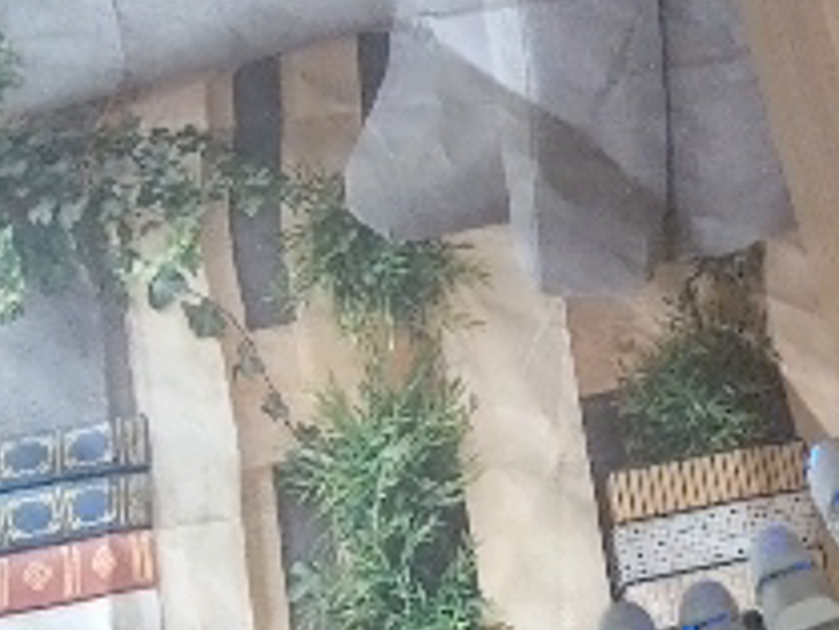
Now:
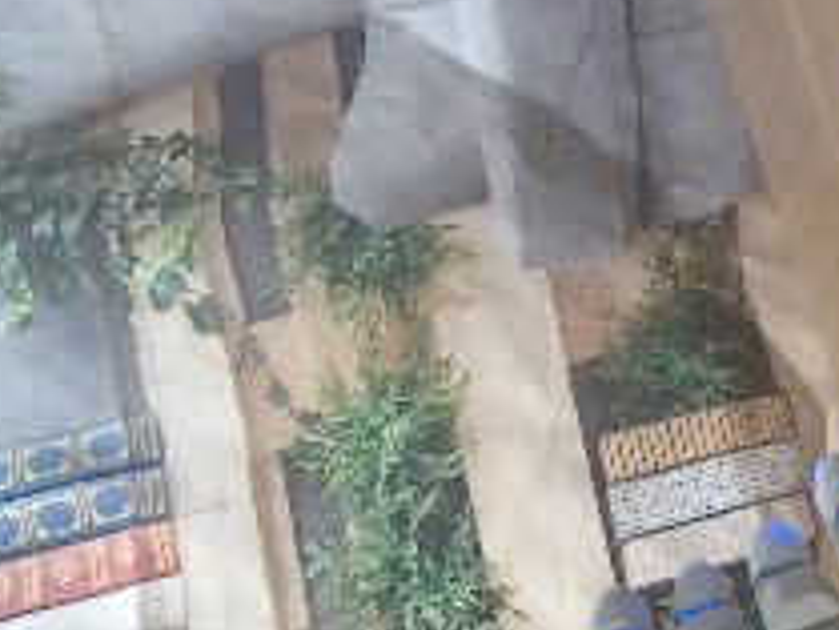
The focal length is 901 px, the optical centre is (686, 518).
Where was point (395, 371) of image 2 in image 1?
[400, 390]
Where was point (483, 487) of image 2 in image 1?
[483, 518]
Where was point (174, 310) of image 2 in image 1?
[172, 311]
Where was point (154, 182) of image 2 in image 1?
[161, 176]
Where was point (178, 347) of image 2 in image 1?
[174, 349]
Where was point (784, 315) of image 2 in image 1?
[806, 359]
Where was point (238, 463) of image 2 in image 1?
[228, 475]
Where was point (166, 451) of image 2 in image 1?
[153, 457]
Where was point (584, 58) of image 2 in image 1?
[614, 81]
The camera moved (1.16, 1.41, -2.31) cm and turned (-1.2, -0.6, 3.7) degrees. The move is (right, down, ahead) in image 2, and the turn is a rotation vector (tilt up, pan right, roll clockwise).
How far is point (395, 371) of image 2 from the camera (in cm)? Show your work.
Match in image 1: (400, 390)
Lens distortion: small, but non-square pixels can throw off triangulation
Estimated depth ≈ 54.9 cm
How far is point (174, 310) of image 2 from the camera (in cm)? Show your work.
Match in image 1: (172, 311)
Lens distortion: small, but non-square pixels can throw off triangulation
Estimated depth ≈ 55.7 cm
